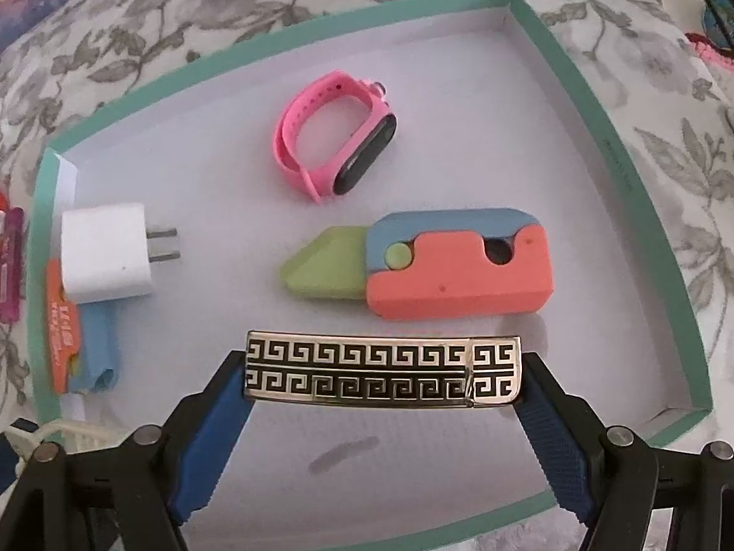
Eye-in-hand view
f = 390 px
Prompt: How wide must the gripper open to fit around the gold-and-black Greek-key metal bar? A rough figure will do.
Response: 2 centimeters.

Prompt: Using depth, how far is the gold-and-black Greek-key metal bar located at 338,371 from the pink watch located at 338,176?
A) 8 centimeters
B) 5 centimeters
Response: A) 8 centimeters

